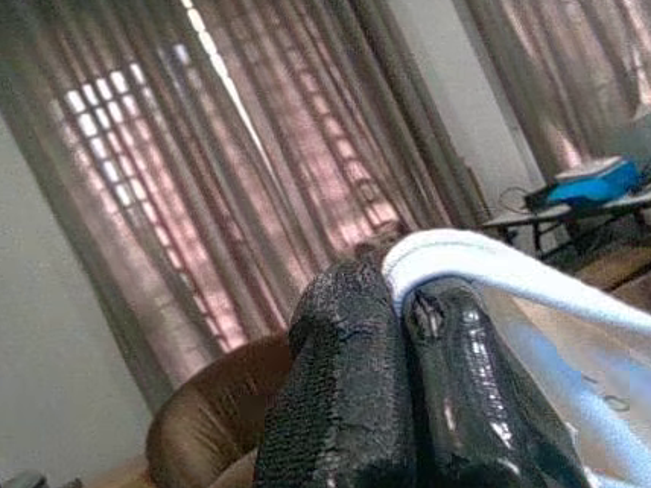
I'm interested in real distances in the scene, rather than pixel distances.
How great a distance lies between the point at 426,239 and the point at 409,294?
1.6 centimetres

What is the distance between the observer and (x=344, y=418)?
6.1cm

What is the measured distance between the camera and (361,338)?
0.072 m

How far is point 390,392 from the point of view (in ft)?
0.212

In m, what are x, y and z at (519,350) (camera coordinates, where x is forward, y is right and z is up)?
(0.105, 0.033, -0.018)

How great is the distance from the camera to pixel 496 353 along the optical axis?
7.1 cm

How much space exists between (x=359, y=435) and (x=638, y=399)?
0.077m

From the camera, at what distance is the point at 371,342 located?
2.79 inches

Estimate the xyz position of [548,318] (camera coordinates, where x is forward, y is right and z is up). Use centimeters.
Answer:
(10.8, 4.0, -1.3)

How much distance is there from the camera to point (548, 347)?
0.106 metres

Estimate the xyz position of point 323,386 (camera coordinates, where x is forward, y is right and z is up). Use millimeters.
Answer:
(65, 0, -15)

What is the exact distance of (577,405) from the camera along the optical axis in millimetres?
105

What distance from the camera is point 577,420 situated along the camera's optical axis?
0.345ft

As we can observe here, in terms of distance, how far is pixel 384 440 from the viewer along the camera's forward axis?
60 mm
